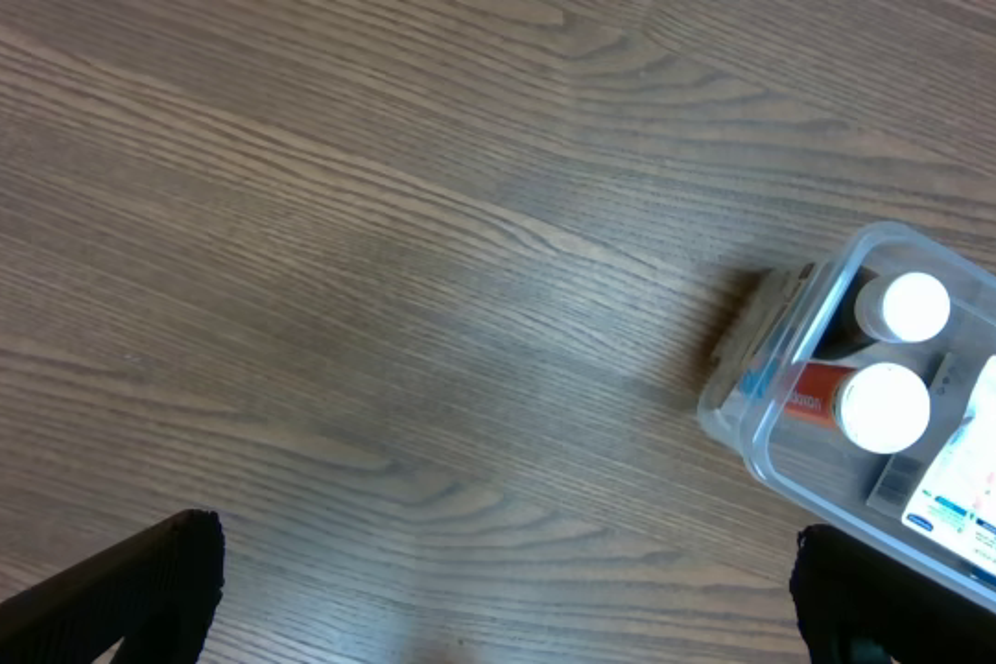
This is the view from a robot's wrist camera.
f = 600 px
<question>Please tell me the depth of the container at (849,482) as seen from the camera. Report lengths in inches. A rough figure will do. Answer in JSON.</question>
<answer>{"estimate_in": 15}</answer>
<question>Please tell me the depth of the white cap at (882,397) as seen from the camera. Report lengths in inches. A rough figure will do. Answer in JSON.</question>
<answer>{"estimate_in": 9}</answer>
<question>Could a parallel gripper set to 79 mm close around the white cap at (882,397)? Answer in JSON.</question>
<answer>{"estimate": true}</answer>
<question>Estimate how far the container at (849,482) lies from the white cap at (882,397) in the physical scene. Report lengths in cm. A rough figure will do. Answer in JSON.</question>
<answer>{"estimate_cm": 18}</answer>
